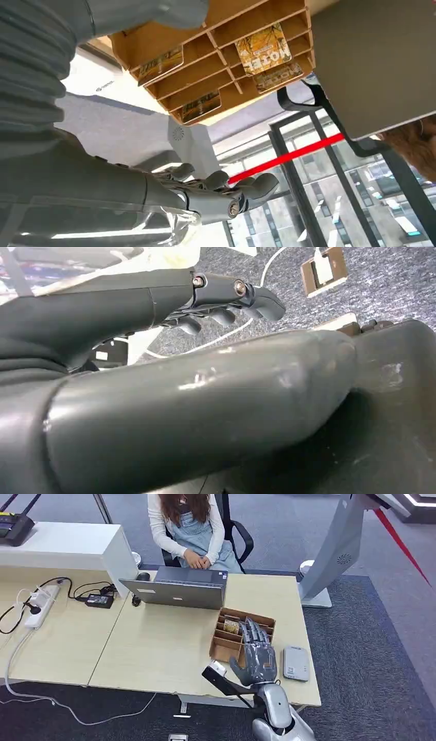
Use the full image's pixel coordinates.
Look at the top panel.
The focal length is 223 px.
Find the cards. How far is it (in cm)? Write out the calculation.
Position in the image: (262, 49)
Endpoints: (240, 59), (285, 41)
Span in pixels = sqrt((285 - 240)**2 + (59 - 41)**2) = 48 px
True span ~ 5.4 cm
Distance = focal length * true span / span in pixels = 223 * 5.4 / 48 = 25.1 cm
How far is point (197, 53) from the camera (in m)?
0.25
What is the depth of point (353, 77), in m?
0.28
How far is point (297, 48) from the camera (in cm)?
26.5
